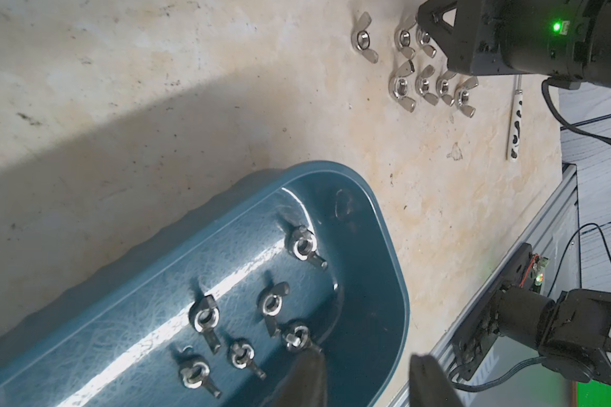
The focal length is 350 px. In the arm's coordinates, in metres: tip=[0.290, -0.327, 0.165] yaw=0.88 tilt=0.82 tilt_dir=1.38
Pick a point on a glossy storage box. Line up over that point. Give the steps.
Glossy storage box: pixel (72, 387)
Where the gripper would land: (178, 233)
Error right in the image: about -0.051 m
Error up in the image: about -0.062 m
Image right, in the arm's axes = (cos(yaw), sin(yaw)) = (cos(0.88), sin(0.88)) = (0.637, 0.771)
Image up, in the arm's axes = (-sin(yaw), cos(yaw)) = (-0.771, 0.637)
Move = error right * image right + error up * image up = -0.051 * (0.637, 0.771) + (-0.062) * (-0.771, 0.637) = (0.015, -0.079) m
Goal = tip + move = (0.290, -0.327) + (0.015, -0.079) = (0.305, -0.406) m
Distance to move = sqrt(0.015^2 + (-0.079)^2) = 0.080 m
Lined up to begin with (within 0.02 m)? 0.080 >= 0.02, so no
